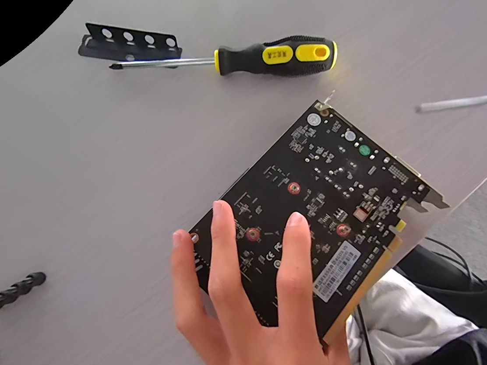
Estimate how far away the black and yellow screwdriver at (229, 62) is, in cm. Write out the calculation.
Opposite edges: (113, 69), (334, 42)
Physical size parallel to the image plane ≈ 20.4 cm
Size in pixels = √((334 - 113)² + (69 - 42)²) = 223 px
Focal length ≈ 250 px
Depth = focal length × physical size / size in pixels = 250 × 20.4 / 223 = 22.9 cm
